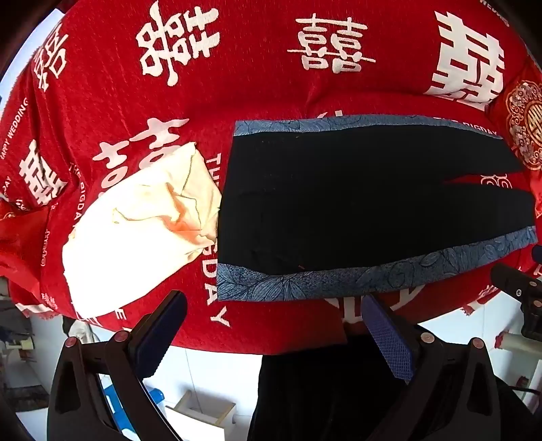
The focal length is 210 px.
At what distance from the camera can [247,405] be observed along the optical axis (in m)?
0.669

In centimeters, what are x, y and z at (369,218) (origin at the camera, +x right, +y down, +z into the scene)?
(15.5, -1.9, 30.3)

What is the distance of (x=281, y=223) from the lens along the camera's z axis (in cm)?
32.3

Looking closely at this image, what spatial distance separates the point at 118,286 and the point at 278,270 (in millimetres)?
359

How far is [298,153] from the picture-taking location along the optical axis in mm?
371

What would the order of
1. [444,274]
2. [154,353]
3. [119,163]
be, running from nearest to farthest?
1. [154,353]
2. [444,274]
3. [119,163]

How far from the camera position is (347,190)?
32.8cm

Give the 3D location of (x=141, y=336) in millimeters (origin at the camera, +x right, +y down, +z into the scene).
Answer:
(-53, 43, 64)

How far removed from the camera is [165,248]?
330mm

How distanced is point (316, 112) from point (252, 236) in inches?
13.24

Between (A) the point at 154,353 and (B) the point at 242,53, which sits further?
(B) the point at 242,53

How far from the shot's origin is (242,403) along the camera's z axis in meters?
0.673

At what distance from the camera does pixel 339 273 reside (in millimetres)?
282

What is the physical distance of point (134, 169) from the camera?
45.8cm

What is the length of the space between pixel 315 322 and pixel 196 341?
216 millimetres

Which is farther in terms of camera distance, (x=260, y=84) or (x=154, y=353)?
(x=260, y=84)

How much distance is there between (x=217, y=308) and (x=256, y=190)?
210mm

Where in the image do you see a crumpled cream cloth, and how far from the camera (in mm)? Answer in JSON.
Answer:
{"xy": [142, 220], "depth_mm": 380}
